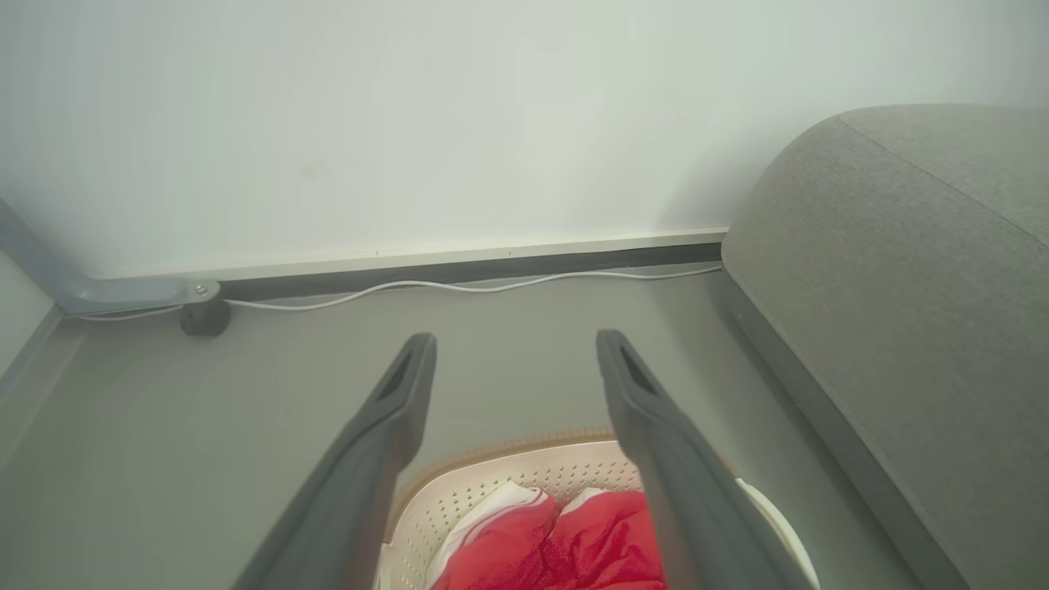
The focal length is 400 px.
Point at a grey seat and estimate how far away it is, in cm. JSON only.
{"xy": [887, 251], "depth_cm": 36.9}
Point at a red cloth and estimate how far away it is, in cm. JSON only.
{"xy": [584, 550], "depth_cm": 36.0}
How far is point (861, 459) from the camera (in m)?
0.415
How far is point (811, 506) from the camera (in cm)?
47.0
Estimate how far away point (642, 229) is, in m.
0.711
